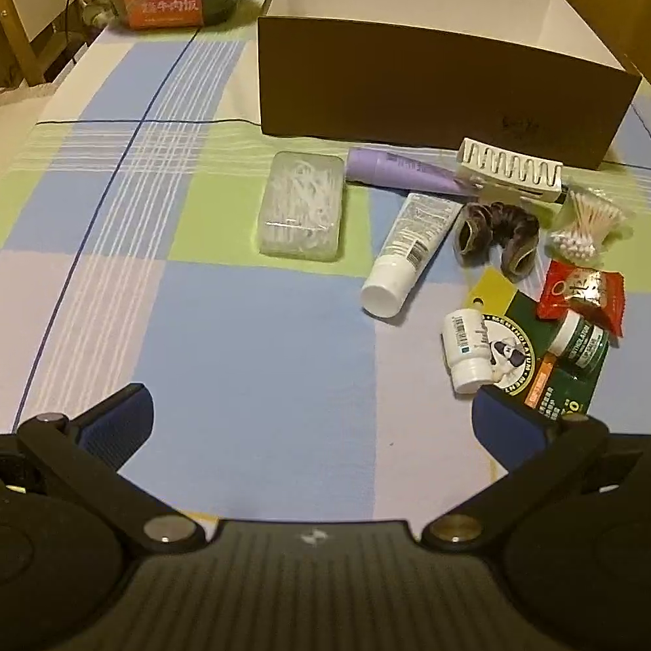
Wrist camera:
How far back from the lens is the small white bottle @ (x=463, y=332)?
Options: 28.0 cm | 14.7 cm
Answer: 28.0 cm
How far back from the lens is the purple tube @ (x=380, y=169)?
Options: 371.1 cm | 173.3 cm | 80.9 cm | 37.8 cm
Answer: 37.8 cm
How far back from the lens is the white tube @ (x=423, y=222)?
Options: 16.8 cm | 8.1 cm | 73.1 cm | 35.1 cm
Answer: 35.1 cm
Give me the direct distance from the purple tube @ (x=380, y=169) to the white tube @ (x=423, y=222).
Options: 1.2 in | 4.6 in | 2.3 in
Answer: 2.3 in
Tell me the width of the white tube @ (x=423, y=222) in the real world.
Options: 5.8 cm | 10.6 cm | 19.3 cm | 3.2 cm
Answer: 3.2 cm
